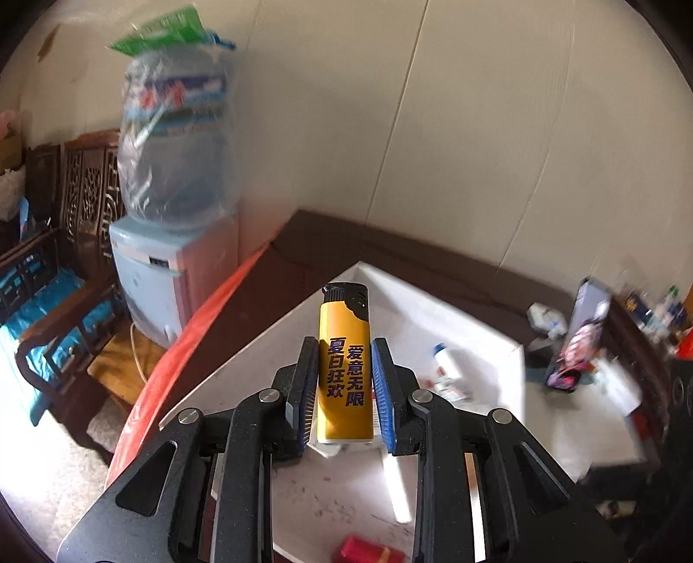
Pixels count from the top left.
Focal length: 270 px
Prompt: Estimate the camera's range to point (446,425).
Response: 6.5 centimetres.

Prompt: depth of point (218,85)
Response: 35.6 centimetres.

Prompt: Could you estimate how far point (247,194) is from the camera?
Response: 62.9 centimetres.

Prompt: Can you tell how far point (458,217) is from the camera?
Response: 59.5 centimetres.

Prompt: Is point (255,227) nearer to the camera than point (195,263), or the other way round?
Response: Point (195,263).

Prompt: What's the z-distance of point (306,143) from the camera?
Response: 54.9 centimetres.

